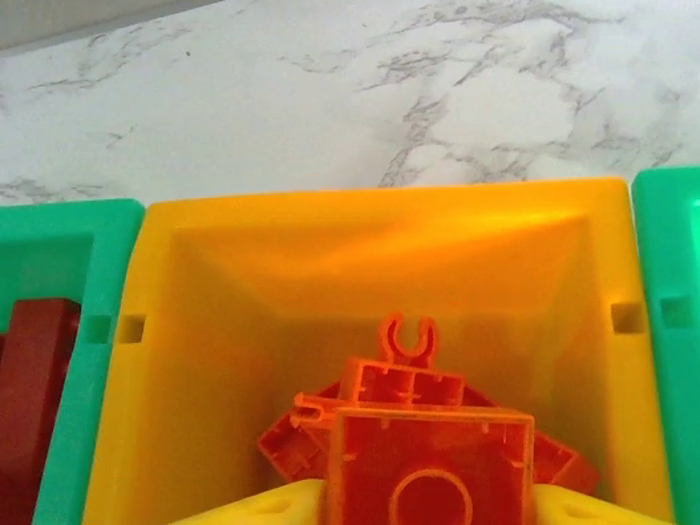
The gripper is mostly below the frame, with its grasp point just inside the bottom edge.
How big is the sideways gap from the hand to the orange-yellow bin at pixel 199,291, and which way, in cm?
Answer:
My estimate is 6.0 centimeters to the left.
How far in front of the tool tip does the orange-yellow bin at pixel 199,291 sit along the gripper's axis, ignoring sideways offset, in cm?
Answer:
Approx. 5.6 centimeters.
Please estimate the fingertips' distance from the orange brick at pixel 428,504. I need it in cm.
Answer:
Looks like 0.5 centimeters.
